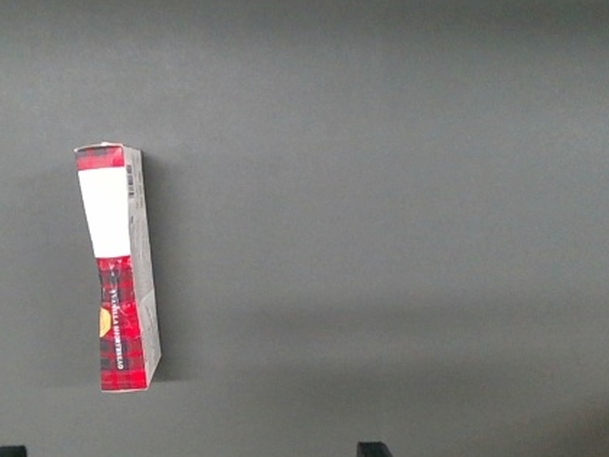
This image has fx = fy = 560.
<question>Compute the depth of the carton in camera coordinates.
A) 0.467 meters
B) 0.329 meters
C) 0.231 meters</question>
<answer>A</answer>
<question>How long would the carton be if I held it up to a ruler?
A) 0.443 meters
B) 0.211 meters</question>
<answer>B</answer>
